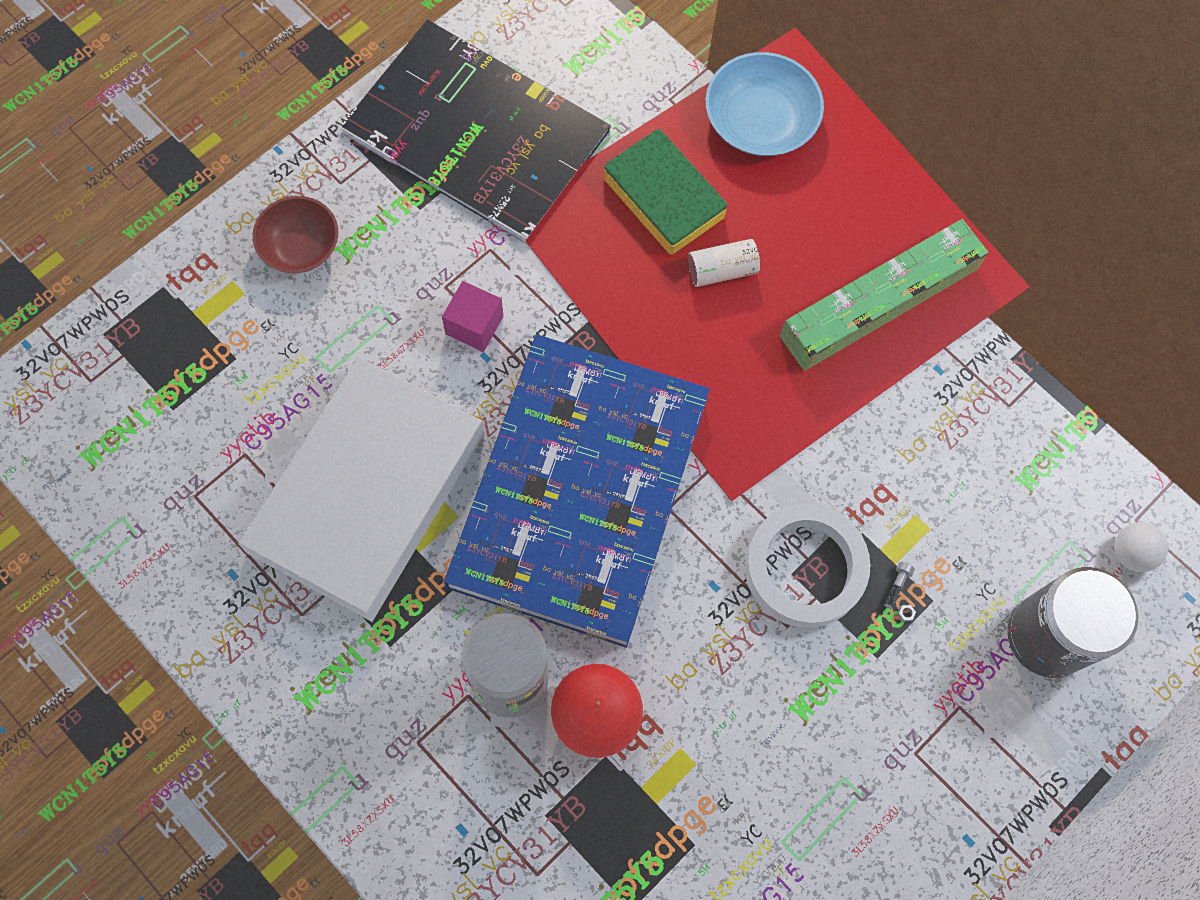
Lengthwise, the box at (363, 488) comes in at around 0.2 meters.
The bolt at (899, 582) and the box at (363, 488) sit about 0.5 meters from each other.
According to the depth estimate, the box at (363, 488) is 1.2 meters from the camera.
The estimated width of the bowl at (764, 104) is 0.1 meters.
